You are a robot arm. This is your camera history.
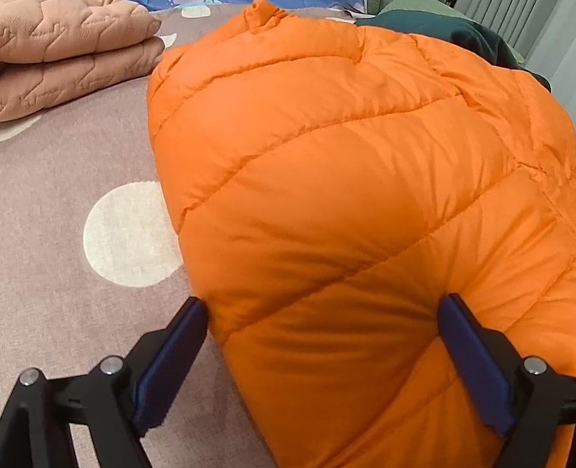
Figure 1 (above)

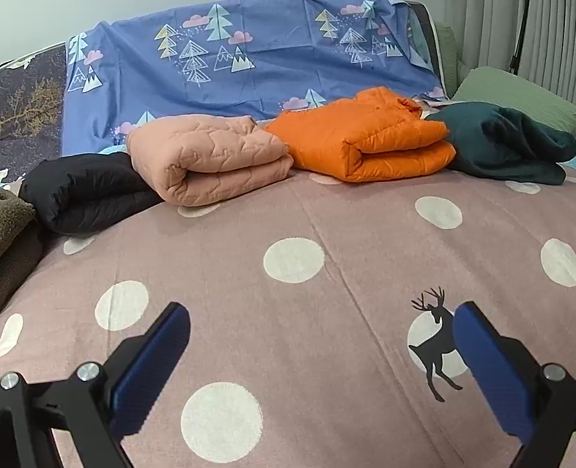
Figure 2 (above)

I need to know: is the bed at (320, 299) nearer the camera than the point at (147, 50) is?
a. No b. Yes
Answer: b
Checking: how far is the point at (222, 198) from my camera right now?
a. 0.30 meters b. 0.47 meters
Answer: b
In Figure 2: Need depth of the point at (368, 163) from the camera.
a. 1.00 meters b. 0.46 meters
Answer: b
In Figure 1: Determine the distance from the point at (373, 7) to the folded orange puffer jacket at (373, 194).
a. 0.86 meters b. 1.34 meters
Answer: b
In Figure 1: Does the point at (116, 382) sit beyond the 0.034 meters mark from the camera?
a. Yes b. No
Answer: a
